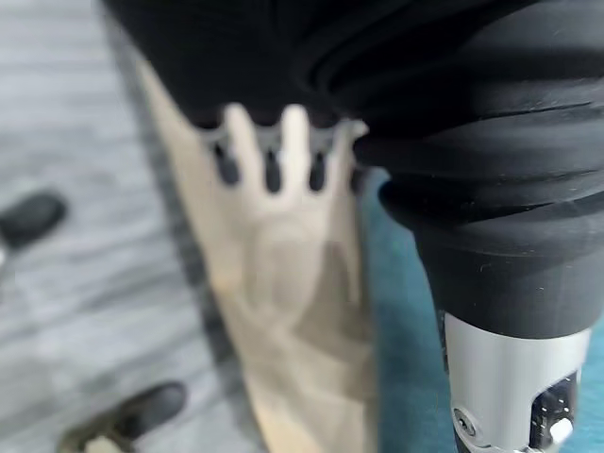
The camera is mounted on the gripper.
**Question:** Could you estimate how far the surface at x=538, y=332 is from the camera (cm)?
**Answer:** 8.4 centimetres

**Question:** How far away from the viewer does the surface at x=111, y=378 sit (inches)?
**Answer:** 22.0 inches

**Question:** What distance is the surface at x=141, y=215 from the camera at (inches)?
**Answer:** 24.7 inches

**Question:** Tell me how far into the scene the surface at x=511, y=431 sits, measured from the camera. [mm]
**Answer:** 111 millimetres

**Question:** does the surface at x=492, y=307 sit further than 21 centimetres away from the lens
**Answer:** No

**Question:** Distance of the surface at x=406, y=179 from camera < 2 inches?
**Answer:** No

